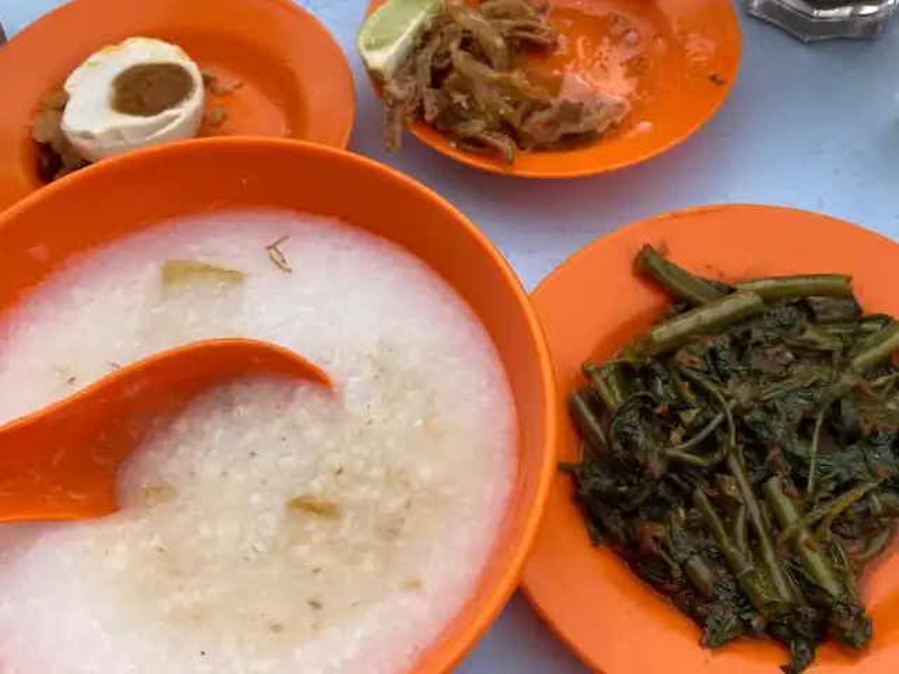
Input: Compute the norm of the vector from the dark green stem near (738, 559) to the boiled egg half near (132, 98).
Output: Approx. 11.1 in
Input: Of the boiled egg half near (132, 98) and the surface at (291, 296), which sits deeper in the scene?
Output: The boiled egg half near (132, 98)
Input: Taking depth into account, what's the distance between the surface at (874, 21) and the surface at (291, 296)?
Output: Approx. 11.8 in
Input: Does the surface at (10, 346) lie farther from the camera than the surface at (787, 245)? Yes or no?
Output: No
